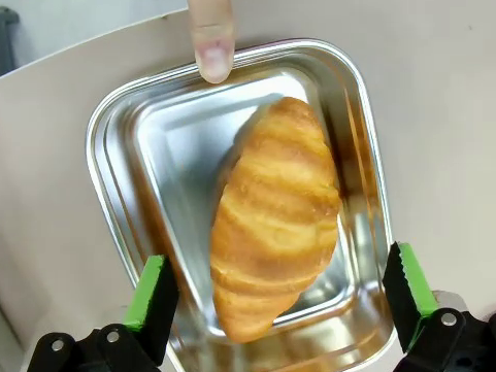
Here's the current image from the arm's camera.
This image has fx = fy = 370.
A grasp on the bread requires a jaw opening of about 0.065 m.
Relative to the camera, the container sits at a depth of 0.189 m.
